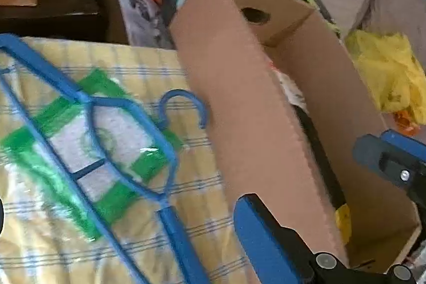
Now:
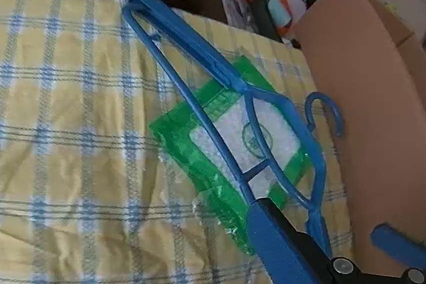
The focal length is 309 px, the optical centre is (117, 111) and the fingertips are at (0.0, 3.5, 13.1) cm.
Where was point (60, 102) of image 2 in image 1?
out of view
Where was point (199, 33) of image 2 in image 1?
[47, 58]
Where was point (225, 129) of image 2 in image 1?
[65, 137]
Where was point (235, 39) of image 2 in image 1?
[93, 55]
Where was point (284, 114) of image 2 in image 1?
[133, 115]
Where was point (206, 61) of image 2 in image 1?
[53, 81]
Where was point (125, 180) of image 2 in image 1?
out of view
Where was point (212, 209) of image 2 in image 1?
[55, 203]
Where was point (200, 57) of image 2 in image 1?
[49, 79]
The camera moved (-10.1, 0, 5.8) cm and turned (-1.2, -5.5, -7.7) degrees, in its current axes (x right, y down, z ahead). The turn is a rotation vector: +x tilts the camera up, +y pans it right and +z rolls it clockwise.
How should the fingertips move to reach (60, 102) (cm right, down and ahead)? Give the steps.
In image 1: out of view, so can't triangulate
Estimated depth ≈ 20.3 cm
Right of the camera = (x − centre x) × depth ÷ focal length = (60 − 117) × 20.3 ÷ 309 = -3.7 cm
Down from the camera = (y − centre y) × depth ÷ focal length = (102 − 111) × 20.3 ÷ 309 = -0.6 cm
From the fingertips = (right, down, depth) − fingertips = (-3.7, -0.6, 20.3) − (0.0, 3.5, 13.1) = (-3.7, -4.1, 7.2) cm
Would the fingertips close on that exact spot? no
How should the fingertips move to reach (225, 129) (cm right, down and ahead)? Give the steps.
In image 1: (65, 137)
Lens distortion: small
Without the rotation = (65, 137) rotated by (1.2, 5.5, 7.7) degrees = (93, 125)
Shift in x = 93 − 225 = -132 px
Pixels from centre = 93 − 117 = -24 px
Depth = (focal length × move right − pixels from centre × move ahead) ÷ shift = (309 × (-10.1) − (-24) × 5.8) ÷ (-132) = (-3120.9 − (-139.2)) ÷ (-132) = -2981.7 ÷ (-132) = 22.6 cm
Right of the camera ≈ 8.2 cm
Down from the camera ≈ 1.4 cm
From the fingertips = (right, down, depth) − fingertips = (8.2, 1.4, 22.6) − (0.0, 3.5, 13.1) = (8.2, -2.1, 9.5) cm
Would the fingertips close on that exact spot? no
